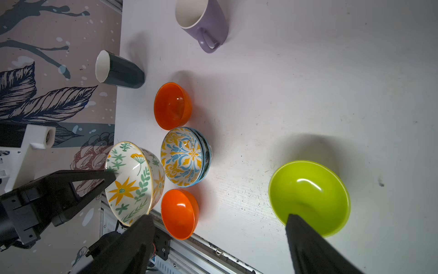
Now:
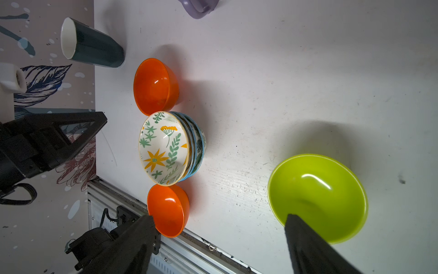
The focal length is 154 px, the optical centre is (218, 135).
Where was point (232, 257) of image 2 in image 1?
[238, 261]
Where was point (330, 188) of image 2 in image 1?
[321, 191]
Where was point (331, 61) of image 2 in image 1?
[317, 86]
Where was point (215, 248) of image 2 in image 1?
[221, 253]
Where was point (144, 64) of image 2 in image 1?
[164, 87]
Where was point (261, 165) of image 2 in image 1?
[263, 173]
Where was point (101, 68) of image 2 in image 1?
[123, 89]
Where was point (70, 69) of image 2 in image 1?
[96, 90]
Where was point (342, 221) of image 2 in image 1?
[332, 218]
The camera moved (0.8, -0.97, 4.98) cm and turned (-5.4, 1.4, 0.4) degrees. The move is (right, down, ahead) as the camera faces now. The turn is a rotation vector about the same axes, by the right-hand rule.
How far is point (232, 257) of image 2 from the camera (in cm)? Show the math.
Same point in image 1: (238, 261)
Lens distortion: small, but non-square pixels can throw off triangulation
Estimated depth ≈ 33.0 cm
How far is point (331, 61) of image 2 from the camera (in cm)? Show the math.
Same point in image 1: (317, 86)
Lens distortion: small, but non-square pixels can throw off triangulation
Estimated depth ≈ 22.1 cm
